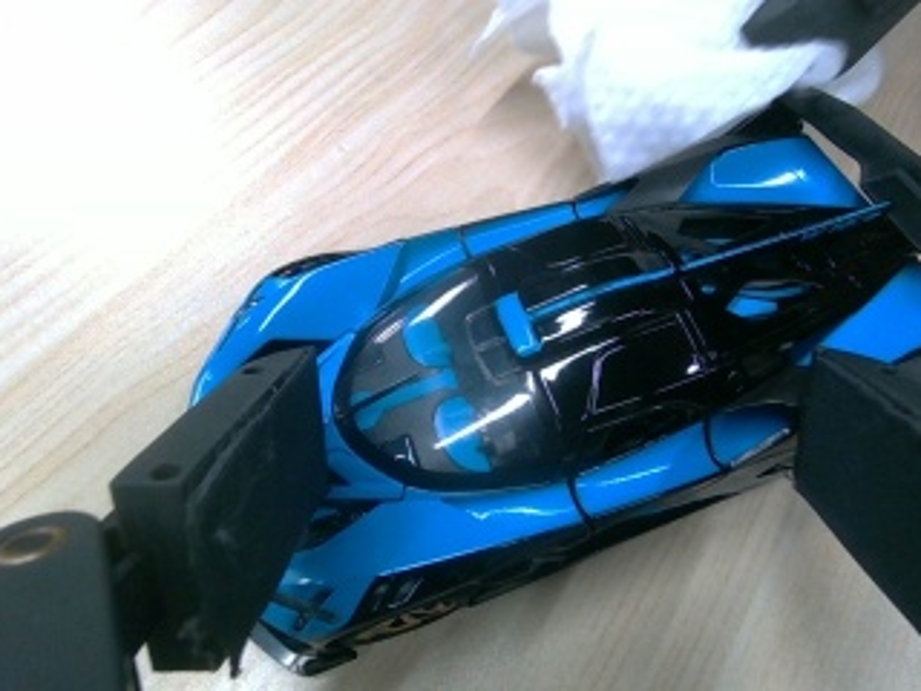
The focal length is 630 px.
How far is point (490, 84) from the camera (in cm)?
18.1
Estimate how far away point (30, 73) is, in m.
0.182
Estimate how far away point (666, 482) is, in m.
0.088
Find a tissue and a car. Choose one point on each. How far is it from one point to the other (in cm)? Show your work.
Tissue: at (651, 79), depth ~ 12.5 cm
Car: at (565, 346), depth ~ 8.9 cm
Offset in the image plane ~ 5.8 cm
Depth offset = 12.5 - 8.9 = 3.6 cm
Straight-line distance = sqrt(offset in the image plane**2 + depth offset**2) = sqrt(5.8**2 + 3.6**2) = 6.8 cm
